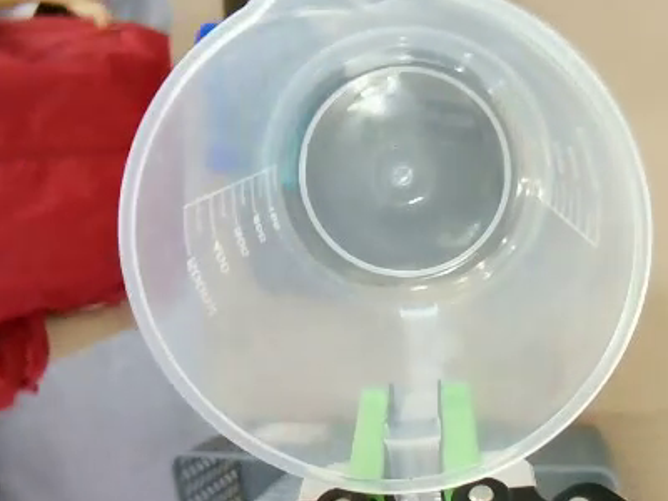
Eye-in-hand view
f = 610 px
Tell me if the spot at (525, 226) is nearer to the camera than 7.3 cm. Nope
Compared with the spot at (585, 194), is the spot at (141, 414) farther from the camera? Yep
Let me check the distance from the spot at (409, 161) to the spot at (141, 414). 198.5 cm
